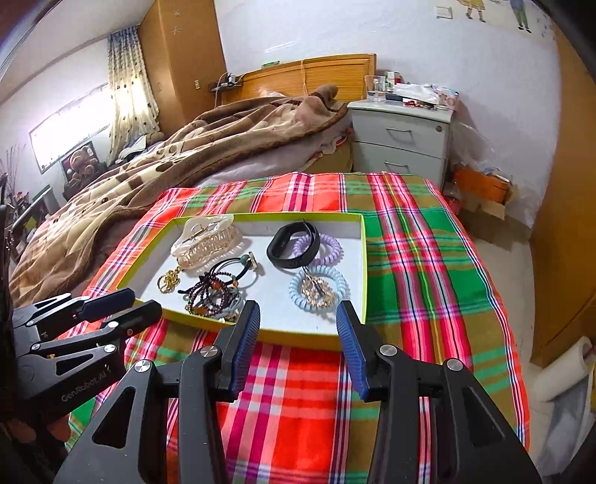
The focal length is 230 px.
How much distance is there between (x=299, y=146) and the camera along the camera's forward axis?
70.6 cm

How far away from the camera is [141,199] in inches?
20.31

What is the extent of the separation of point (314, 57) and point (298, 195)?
142.0 centimetres

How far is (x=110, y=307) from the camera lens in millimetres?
141

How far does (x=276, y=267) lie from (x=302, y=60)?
1.484 meters

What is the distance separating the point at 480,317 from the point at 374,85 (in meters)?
0.953

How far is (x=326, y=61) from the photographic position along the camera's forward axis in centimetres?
100.0

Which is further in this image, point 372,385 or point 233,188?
point 233,188

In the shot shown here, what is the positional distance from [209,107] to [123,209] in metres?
1.744

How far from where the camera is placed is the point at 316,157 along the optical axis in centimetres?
80.4

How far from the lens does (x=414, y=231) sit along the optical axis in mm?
267

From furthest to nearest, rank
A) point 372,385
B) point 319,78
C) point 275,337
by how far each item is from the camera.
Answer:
point 319,78
point 275,337
point 372,385

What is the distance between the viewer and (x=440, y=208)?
29.1 centimetres

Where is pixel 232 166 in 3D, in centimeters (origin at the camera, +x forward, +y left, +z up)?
(60.5, 18.2, 23.6)

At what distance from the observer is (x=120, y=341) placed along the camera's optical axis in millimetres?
99

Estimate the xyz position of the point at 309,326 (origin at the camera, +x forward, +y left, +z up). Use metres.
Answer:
(0.194, -0.012, -0.067)

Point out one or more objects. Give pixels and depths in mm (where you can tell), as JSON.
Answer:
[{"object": "plaid cloth", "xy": [409, 238], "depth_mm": 257}, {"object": "black band", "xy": [292, 244]}]
